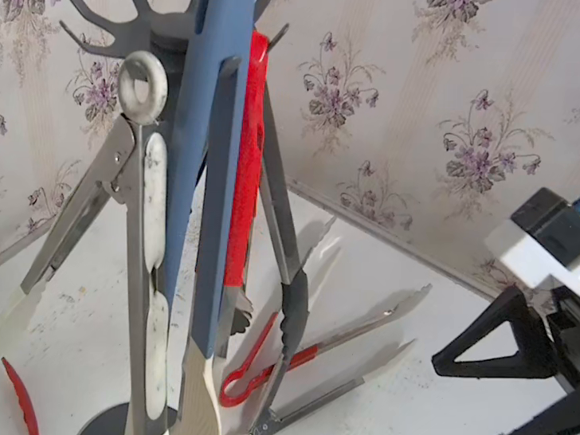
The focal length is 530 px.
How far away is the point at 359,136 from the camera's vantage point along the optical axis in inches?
33.09

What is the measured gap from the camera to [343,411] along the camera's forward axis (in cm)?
58.2

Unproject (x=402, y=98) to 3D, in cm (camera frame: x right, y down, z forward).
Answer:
(14.2, -15.2, 78.3)

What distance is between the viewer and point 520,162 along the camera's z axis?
0.755 metres

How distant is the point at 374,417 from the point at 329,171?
405 millimetres

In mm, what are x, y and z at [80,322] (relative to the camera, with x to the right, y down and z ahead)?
(-238, 111, 569)

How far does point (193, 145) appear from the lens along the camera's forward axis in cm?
19.8

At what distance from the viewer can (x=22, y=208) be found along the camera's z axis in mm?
641

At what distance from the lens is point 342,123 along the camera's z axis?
0.841 m

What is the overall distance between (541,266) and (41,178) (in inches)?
22.15

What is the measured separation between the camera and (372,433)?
1.880 feet

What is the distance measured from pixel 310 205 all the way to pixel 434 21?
27.1 centimetres

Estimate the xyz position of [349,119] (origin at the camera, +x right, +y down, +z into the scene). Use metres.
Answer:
(0.077, -0.136, 0.834)

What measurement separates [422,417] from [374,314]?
0.125 m

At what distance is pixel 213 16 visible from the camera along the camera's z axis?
0.179 meters

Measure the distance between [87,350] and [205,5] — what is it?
0.463 meters

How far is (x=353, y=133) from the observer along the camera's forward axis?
84.2 centimetres

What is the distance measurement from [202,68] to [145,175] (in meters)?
0.043
